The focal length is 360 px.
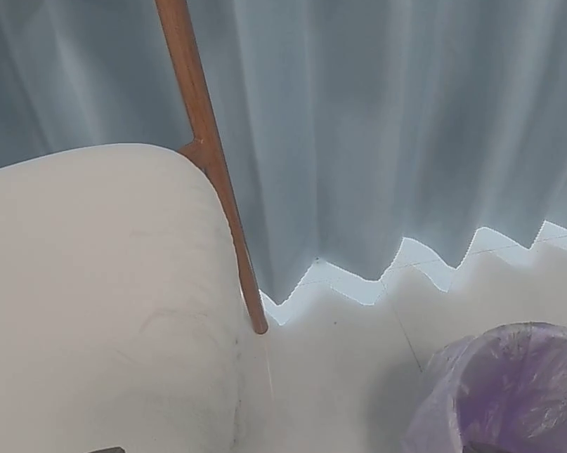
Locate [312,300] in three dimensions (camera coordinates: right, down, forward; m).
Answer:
(0.058, 0.148, 0.719)

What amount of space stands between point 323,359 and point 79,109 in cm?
53.9

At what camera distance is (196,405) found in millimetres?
129

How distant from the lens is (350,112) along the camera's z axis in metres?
0.514

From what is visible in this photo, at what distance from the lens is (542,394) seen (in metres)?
0.327

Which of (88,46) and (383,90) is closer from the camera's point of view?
(88,46)

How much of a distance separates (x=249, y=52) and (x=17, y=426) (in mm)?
407

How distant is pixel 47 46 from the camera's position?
367mm

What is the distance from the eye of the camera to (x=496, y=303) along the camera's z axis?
681mm

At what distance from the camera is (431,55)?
1.728 feet

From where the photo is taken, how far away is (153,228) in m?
0.208

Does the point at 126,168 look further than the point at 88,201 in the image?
Yes

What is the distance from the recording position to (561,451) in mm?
287

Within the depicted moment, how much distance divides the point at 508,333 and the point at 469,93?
0.379 meters

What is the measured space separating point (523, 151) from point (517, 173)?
0.054m

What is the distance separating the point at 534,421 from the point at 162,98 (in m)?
0.603

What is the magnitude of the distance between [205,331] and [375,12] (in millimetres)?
416

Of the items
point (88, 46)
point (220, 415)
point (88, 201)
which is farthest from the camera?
point (88, 46)

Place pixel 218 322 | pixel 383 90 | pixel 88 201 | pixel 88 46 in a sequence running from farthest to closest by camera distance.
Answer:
1. pixel 383 90
2. pixel 88 46
3. pixel 88 201
4. pixel 218 322

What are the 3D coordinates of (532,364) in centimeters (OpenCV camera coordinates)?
(28.8, 15.1, 34.9)

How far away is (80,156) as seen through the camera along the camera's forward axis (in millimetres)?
316

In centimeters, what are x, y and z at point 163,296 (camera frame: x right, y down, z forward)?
(-5.8, 3.3, 16.7)

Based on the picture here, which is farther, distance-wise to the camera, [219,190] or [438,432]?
[219,190]
